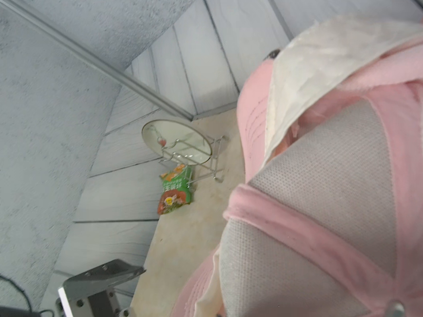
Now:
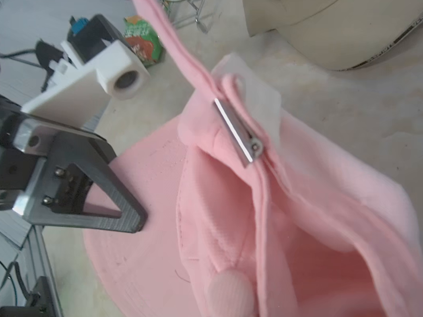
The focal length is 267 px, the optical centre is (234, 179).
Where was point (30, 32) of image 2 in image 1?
[101, 200]
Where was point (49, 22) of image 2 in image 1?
[112, 189]
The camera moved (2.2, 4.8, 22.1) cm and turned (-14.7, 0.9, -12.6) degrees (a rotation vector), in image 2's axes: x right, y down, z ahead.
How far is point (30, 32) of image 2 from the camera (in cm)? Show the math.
In image 1: (101, 200)
Lens distortion: small, but non-square pixels can throw off triangulation
Depth by eye ≈ 53.1 cm
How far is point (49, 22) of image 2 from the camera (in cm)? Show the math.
In image 1: (112, 189)
Lens distortion: small, but non-square pixels can throw off triangulation
Depth by eye ≈ 54.3 cm
